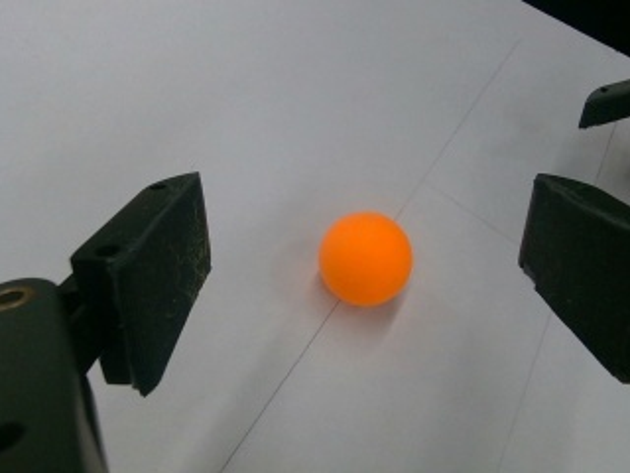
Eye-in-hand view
Query: What's the camera's distance to point (471, 418)?
Result: About 17.7 cm
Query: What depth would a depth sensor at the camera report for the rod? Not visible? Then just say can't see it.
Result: can't see it
Query: Locate the ball with one point. Not visible? Then just say can't see it.
Result: (365, 259)
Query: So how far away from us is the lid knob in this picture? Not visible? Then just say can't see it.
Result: can't see it
Query: Camera distance of point (491, 292)?
Result: About 21.0 cm
